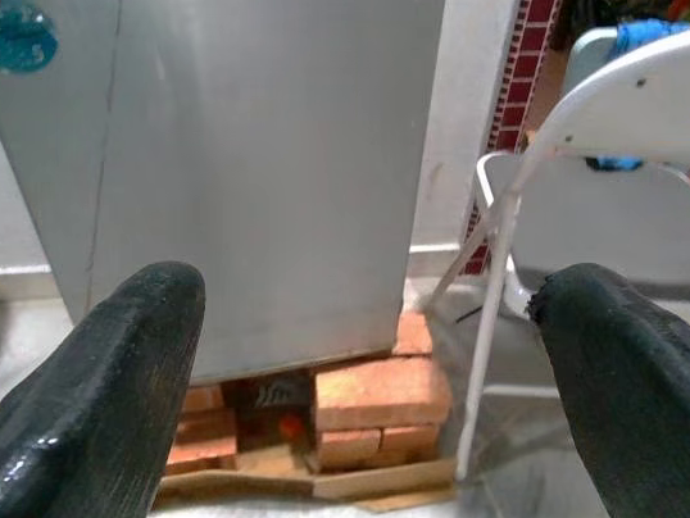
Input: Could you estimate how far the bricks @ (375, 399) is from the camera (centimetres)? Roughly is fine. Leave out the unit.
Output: 79
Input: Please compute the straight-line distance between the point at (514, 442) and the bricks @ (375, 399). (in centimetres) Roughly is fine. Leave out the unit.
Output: 32
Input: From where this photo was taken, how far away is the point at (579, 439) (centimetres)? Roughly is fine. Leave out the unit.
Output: 9
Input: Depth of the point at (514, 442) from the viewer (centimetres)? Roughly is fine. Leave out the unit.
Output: 95
